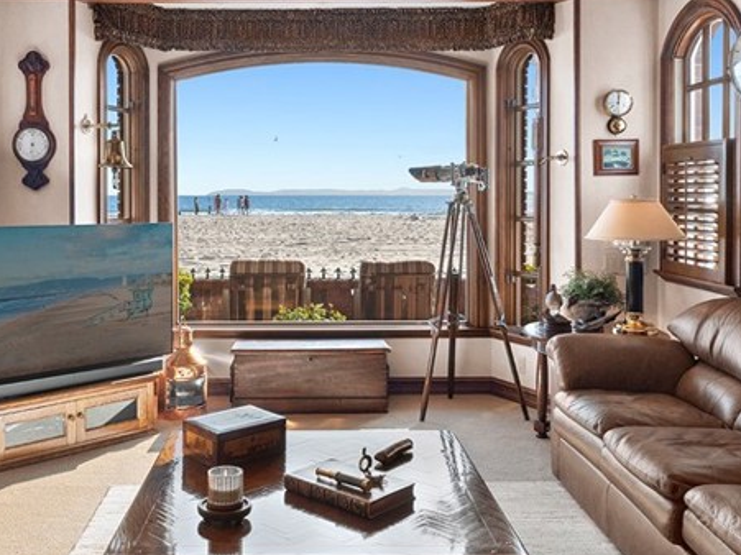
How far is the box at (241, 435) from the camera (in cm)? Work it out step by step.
Edge pixels: (182, 435), (286, 435)
Real size ≈ 38.7 cm
Size in the image = 286 − 182 = 104 px
Focal length ≈ 790 px
Distance = focal length × real size ÷ size in the image = 790 × 38.7 ÷ 104 = 294.0 cm
